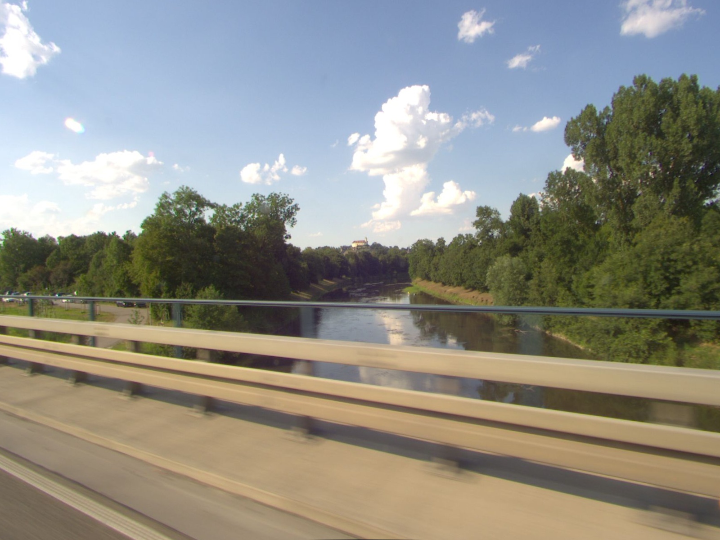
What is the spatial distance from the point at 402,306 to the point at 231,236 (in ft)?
242

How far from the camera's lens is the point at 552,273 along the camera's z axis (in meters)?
69.6

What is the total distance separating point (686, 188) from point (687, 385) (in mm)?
34328

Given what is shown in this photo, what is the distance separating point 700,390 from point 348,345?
4267 centimetres

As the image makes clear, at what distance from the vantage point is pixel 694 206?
199ft

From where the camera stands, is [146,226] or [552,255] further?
[552,255]

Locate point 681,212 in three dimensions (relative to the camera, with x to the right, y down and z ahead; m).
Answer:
(44.30, -7.60, 60.67)

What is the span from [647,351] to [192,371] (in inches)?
1722

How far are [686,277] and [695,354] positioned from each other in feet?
40.1

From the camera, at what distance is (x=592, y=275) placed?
57.5m

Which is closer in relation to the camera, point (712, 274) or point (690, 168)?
point (712, 274)

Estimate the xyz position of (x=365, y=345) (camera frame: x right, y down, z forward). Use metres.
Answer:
(0.04, 0.59, 3.55)

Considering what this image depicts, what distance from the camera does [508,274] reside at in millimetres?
77354

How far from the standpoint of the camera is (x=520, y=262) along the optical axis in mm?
77332

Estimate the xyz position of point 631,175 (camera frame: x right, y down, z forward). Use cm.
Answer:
(3889, -1306, 6336)

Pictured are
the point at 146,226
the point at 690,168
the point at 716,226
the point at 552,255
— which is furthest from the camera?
the point at 552,255

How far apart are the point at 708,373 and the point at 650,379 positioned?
25.5ft

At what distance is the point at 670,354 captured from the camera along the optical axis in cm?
3985

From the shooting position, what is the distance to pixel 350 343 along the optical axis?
3.62 m

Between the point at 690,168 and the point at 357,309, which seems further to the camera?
the point at 690,168

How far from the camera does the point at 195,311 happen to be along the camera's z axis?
5211 centimetres

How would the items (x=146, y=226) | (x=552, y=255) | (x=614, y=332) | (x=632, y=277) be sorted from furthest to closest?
(x=552, y=255)
(x=146, y=226)
(x=632, y=277)
(x=614, y=332)

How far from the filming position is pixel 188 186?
7316 cm
